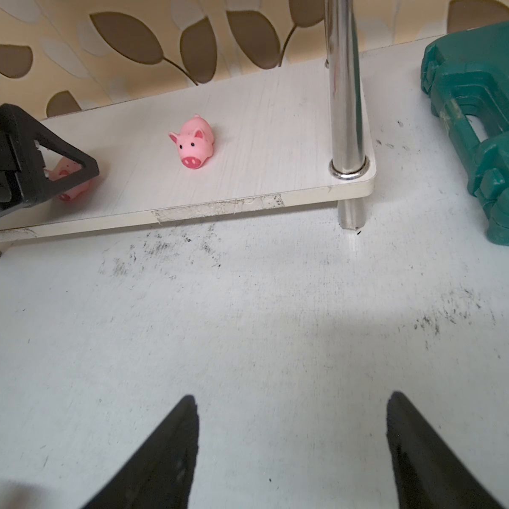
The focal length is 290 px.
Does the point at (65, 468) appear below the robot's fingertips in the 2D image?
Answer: yes
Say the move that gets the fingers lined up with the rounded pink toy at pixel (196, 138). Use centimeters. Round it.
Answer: left by 9 centimetres and up by 6 centimetres
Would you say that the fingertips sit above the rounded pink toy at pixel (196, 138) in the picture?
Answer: no
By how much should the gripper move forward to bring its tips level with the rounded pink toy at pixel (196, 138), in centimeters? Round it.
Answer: ~22 centimetres
